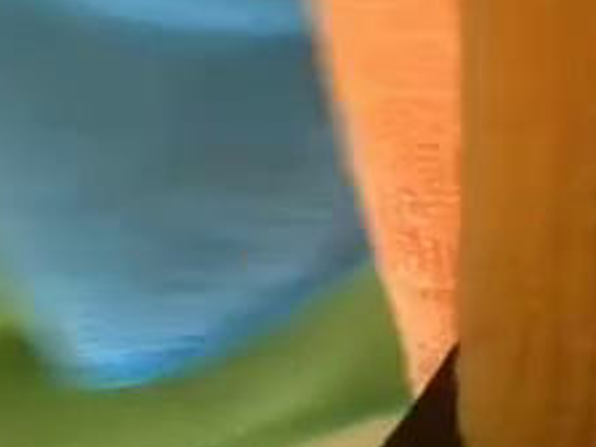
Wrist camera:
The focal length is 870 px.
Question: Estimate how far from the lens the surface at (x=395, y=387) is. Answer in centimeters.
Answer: ~20.2 centimeters

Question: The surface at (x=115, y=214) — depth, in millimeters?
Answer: ~165 millimeters

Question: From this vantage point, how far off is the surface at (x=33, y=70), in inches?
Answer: ~6.2 inches

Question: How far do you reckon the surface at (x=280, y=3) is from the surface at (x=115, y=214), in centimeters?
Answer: ~4.9 centimeters

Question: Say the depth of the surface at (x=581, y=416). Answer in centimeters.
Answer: ~6.0 centimeters

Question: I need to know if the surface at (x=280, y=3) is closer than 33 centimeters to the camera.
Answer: Yes

